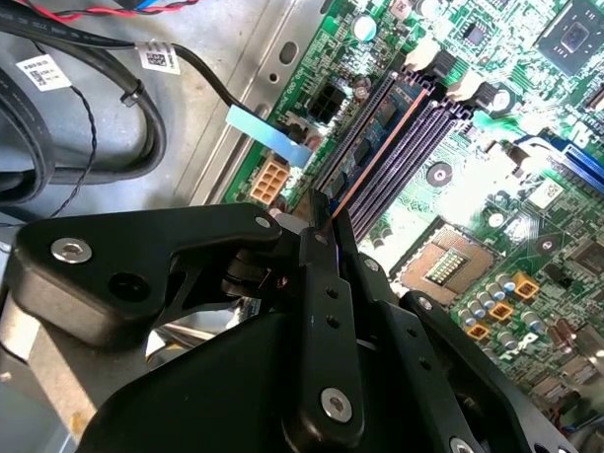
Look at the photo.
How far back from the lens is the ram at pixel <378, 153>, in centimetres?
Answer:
16.6 cm
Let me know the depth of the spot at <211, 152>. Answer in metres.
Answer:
0.186 m
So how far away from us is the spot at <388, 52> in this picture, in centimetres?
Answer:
15.3 cm
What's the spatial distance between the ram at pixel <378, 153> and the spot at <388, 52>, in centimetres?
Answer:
4.0 cm
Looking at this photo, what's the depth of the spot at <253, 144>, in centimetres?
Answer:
17.2 cm
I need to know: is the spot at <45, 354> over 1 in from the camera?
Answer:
yes
